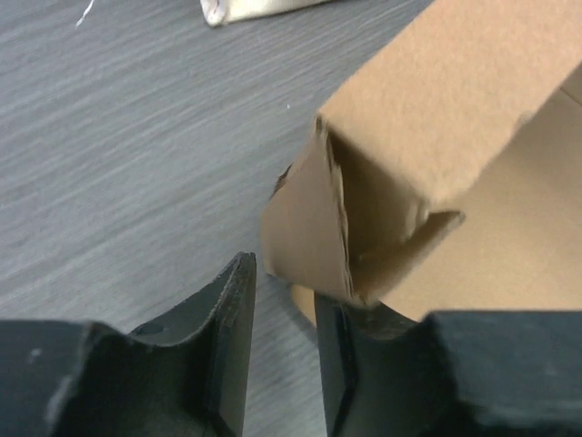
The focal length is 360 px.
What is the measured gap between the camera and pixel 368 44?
0.745 feet

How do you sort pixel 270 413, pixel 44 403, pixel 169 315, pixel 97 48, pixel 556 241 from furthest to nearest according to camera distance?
pixel 97 48
pixel 556 241
pixel 270 413
pixel 169 315
pixel 44 403

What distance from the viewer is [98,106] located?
8.27 inches

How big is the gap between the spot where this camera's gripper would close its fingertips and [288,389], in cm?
7.1

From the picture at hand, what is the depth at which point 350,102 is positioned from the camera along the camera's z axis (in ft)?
0.228

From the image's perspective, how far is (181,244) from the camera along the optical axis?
0.192 m

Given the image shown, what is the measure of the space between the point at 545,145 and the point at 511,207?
0.047 m

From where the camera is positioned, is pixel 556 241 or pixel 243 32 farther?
pixel 243 32

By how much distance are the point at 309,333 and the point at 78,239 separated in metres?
0.133

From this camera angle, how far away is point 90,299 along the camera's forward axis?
18.3 centimetres

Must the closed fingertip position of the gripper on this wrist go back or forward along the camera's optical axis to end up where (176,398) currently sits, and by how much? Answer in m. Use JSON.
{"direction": "back", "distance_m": 0.098}

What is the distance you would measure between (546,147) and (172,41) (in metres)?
0.238

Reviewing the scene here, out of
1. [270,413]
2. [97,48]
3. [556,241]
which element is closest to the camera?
[270,413]

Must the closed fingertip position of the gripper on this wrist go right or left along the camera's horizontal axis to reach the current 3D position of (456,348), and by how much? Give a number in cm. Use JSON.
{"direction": "right", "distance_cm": 1.9}

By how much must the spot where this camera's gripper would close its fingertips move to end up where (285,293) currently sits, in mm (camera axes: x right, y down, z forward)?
(0, 20, 38)

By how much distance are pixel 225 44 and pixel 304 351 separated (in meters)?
0.189

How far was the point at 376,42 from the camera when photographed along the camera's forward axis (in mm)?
228

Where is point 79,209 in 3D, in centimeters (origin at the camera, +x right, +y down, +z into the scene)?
(-11.7, -0.6, 19.5)

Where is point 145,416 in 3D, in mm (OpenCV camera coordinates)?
(-17, 23, 41)

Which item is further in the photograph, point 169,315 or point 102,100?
point 102,100

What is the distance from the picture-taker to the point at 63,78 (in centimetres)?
21.4

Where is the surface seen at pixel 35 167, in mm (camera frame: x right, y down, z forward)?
(-145, -30, 200)

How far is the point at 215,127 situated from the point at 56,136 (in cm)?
9.1

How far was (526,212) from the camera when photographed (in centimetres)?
20.1

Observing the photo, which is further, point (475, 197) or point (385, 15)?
point (385, 15)

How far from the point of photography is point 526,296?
18.9cm

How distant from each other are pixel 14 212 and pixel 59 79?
0.084 meters
